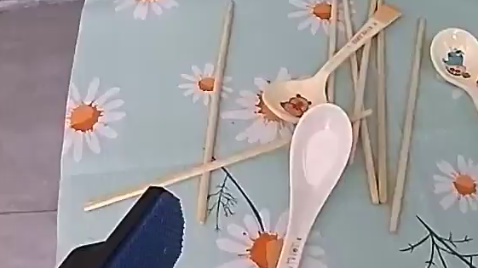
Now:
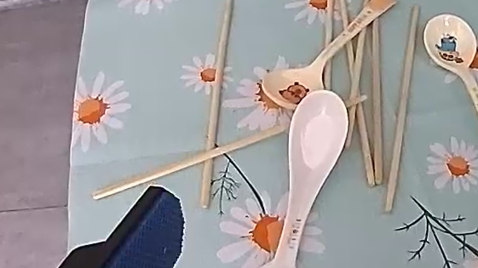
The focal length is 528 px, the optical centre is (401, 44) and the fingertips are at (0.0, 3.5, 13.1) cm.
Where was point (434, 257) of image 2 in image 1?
out of view
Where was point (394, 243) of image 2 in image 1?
[398, 264]
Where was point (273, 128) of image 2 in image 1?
[274, 141]
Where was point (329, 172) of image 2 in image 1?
[331, 189]
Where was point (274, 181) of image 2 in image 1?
[274, 197]
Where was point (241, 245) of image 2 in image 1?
[238, 263]
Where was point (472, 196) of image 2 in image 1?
out of view
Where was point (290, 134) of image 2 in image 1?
[292, 148]
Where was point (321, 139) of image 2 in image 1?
[324, 154]
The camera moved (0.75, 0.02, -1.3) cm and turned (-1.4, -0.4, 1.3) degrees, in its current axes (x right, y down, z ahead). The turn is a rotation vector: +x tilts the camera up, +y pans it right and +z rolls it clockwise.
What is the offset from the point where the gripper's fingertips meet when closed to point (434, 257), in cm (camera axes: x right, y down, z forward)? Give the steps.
In image 1: out of view, so can't triangulate
Depth: about 29.7 cm
Right of the camera: about 2.0 cm
Down from the camera: about 12.7 cm
From the fingertips = (right, down, depth) - fingertips = (2.0, 12.7, 29.7) - (0.0, 3.5, 13.1) = (2.0, 9.2, 16.6) cm
Is that point where the fingertips would close? no
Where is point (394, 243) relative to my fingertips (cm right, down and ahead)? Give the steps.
In image 1: (398, 264)
Lens distortion: too large to triangulate
Depth: about 30.0 cm
Right of the camera: about -0.4 cm
Down from the camera: about 11.9 cm
From the fingertips = (right, down, depth) - fingertips = (-0.4, 11.9, 30.0) - (0.0, 3.5, 13.1) = (-0.4, 8.4, 16.9) cm
Is that point where the fingertips would close? no
